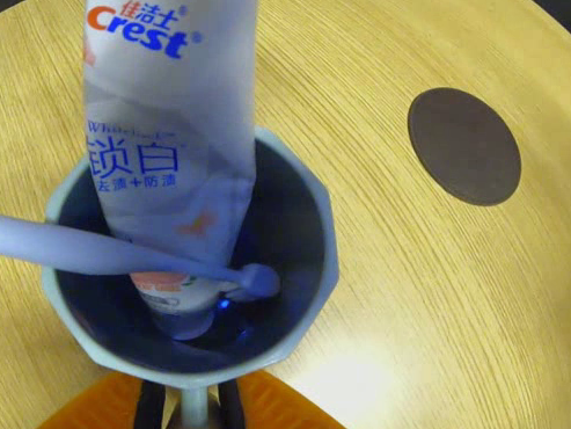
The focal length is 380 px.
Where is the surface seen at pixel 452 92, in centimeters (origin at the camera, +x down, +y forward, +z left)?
(-12.0, 29.6, -15.8)

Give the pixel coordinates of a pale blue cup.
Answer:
(313, 252)

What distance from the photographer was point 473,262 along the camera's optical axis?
0.837 ft

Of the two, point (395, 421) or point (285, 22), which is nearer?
point (395, 421)

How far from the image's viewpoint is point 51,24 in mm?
242

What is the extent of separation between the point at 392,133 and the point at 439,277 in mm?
123

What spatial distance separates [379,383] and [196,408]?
0.161 metres

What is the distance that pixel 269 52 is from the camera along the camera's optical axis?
0.897 ft

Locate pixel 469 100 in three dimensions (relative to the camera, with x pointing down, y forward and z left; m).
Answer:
(-0.114, 0.298, -0.177)

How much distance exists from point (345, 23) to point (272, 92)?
4.99 inches

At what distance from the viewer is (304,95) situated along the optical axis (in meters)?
0.267

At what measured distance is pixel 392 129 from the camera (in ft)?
0.899

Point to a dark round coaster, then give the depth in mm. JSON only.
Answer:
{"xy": [463, 146], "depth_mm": 279}

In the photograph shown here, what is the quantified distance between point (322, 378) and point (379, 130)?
7.84 inches

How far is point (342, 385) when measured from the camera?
20.9 cm

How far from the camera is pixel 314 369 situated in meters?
0.209

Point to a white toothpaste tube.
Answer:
(169,102)

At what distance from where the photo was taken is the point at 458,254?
25.4 cm
